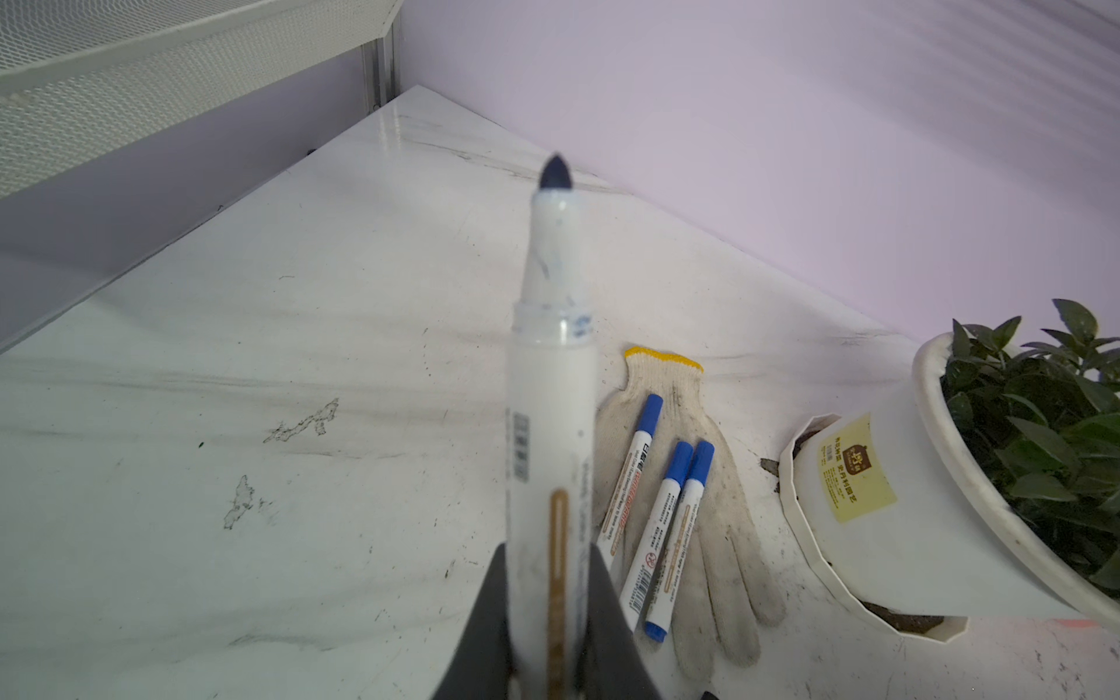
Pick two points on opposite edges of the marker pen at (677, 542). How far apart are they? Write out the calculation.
Actual size ≈ 13.6 cm
Edge pixels: (653, 639), (704, 441)
Size in pixels = √((704 − 653)² + (639 − 441)²) = 204 px
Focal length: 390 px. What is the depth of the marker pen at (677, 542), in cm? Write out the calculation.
Distance from the camera = focal length × actual size ÷ size in pixels = 390 × 13.6 ÷ 204 = 26.0 cm
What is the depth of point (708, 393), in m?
0.369
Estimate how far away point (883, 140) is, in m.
0.380
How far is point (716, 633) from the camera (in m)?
0.260
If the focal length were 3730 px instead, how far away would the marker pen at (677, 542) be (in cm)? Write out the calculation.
Distance from the camera = focal length × actual size ÷ size in pixels = 3730 × 13.6 ÷ 204 = 248.7 cm
